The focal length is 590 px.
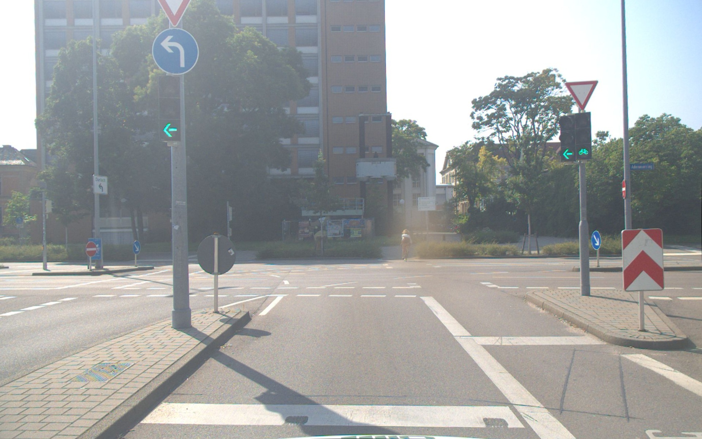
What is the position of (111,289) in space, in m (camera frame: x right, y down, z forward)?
(-6.46, 1.84, 15.52)

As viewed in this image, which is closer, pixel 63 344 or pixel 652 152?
pixel 63 344

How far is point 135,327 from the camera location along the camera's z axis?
867 cm

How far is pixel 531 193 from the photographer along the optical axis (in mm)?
32552

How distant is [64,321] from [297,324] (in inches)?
157

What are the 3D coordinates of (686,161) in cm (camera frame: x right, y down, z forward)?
(1948, -304, 3490)

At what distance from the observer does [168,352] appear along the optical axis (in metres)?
6.41

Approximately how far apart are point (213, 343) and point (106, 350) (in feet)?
3.86

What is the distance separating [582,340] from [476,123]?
56544 mm

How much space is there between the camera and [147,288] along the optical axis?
51.5 feet

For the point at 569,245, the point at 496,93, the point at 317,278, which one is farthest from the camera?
the point at 496,93

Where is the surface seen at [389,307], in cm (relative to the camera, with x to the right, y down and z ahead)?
(59, 155, 1055)

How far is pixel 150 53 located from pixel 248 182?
39.3 metres

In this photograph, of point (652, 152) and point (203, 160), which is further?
point (203, 160)

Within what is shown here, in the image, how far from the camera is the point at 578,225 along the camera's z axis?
49053 millimetres

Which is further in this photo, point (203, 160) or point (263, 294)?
point (203, 160)

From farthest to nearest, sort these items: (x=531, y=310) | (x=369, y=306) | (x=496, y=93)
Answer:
(x=496, y=93), (x=369, y=306), (x=531, y=310)

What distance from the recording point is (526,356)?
673cm

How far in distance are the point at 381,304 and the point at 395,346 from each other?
11.0 feet

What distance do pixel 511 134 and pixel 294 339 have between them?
6211cm

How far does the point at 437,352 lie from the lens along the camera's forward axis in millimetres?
6983

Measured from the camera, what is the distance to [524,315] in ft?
31.3

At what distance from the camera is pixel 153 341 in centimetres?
693
